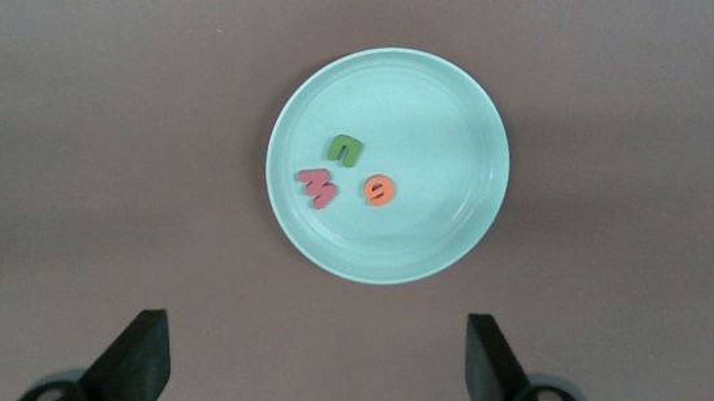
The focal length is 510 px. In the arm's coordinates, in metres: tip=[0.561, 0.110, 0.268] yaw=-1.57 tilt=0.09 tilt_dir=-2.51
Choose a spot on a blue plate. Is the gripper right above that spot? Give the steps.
Blue plate: pixel (429, 129)
Going straight down, the gripper lands at: (322, 151)
Offset right in the picture ~ 0.090 m
Offset up in the picture ~ 0.016 m
Picture right, in the arm's axes = (cos(yaw), sin(yaw)) = (cos(-1.57), sin(-1.57)) = (0.001, -1.000)
Picture up, in the arm's axes = (-sin(yaw), cos(yaw)) = (1.000, 0.001)
Move = offset right * picture right + offset up * picture up = 0.090 * (0.001, -1.000) + 0.016 * (1.000, 0.001) = (0.016, -0.090) m
Goal = tip + move = (0.561, 0.110) + (0.016, -0.090) = (0.577, 0.020) m
Length of the move = sqrt(0.016**2 + (-0.090)**2) = 0.091 m
Lined up (within 0.02 m)? 0.091 >= 0.02, so no
